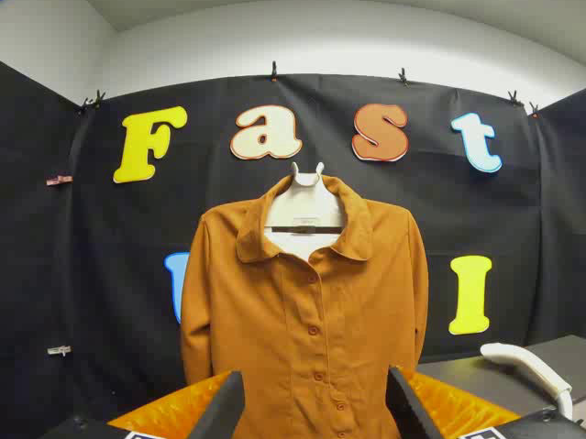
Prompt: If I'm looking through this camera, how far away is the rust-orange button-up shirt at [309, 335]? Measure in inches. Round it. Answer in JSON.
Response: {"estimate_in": 18}

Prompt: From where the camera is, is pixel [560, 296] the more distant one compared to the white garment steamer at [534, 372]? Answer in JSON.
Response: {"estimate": true}

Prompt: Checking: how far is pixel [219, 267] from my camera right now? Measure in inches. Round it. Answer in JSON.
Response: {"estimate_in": 19}

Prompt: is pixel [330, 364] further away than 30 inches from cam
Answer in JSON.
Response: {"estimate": false}

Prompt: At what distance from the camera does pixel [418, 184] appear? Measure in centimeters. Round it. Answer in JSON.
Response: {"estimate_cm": 97}

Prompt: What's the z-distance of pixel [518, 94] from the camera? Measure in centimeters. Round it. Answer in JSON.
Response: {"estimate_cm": 107}

